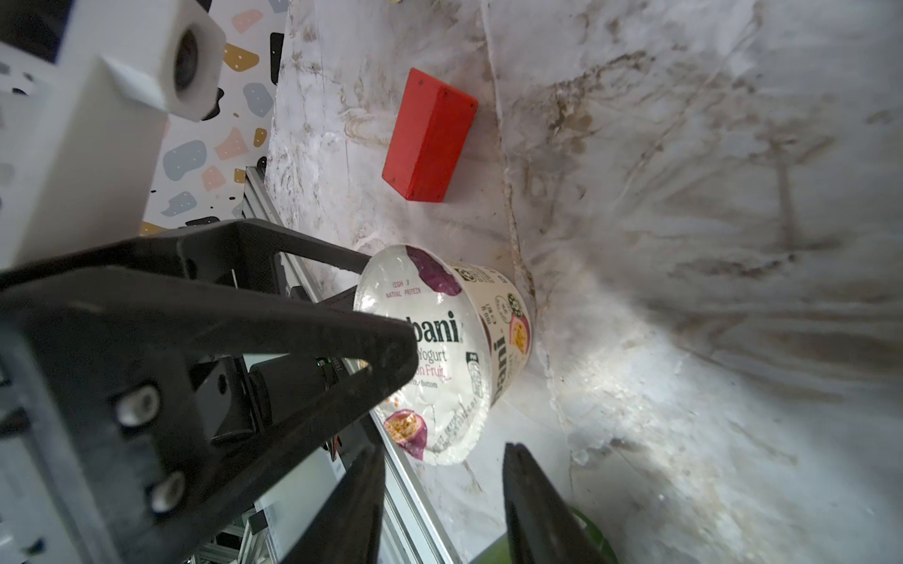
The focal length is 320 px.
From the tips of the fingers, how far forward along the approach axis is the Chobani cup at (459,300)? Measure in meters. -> Roughly 0.04 meters.
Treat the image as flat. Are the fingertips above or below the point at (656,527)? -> Above.
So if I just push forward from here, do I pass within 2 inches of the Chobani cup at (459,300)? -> Yes.
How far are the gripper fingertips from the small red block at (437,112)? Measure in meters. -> Roughly 0.14 meters.
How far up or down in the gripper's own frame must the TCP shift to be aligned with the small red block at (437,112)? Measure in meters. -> 0.09 meters up.
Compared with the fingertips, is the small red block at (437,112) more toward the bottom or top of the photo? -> Top.
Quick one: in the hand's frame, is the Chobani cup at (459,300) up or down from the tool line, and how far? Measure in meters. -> 0.03 meters up.
